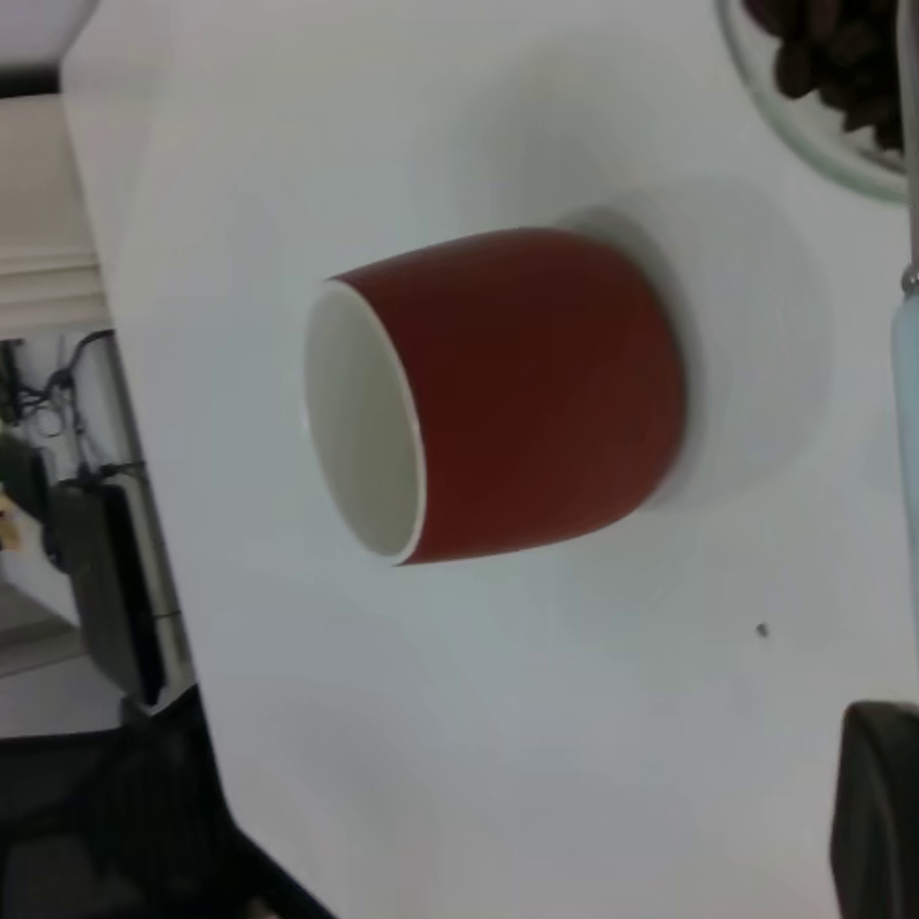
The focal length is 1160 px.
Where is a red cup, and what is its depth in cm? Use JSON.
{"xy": [494, 378], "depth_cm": 29.5}
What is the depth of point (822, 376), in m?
0.29
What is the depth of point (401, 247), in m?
0.47
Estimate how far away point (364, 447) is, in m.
0.34
